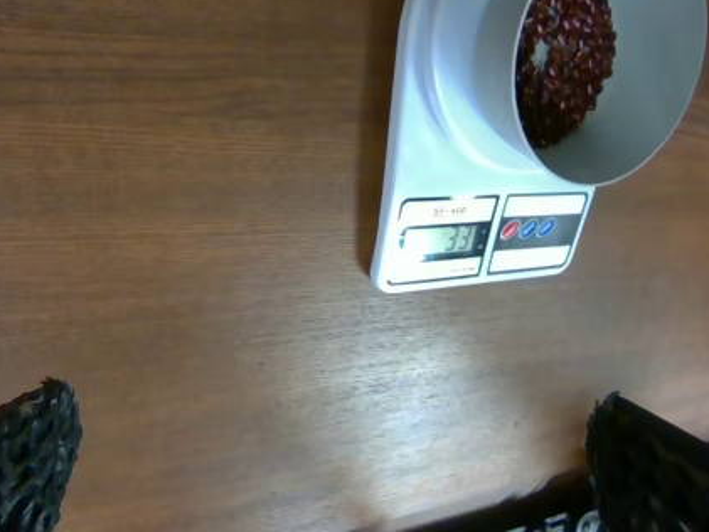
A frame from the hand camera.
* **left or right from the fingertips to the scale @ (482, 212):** right
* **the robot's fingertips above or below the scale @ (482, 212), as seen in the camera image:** below
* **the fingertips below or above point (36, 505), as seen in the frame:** above
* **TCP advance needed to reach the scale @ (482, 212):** 0.229 m
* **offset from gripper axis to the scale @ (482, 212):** right: 0.084 m, then down: 0.064 m
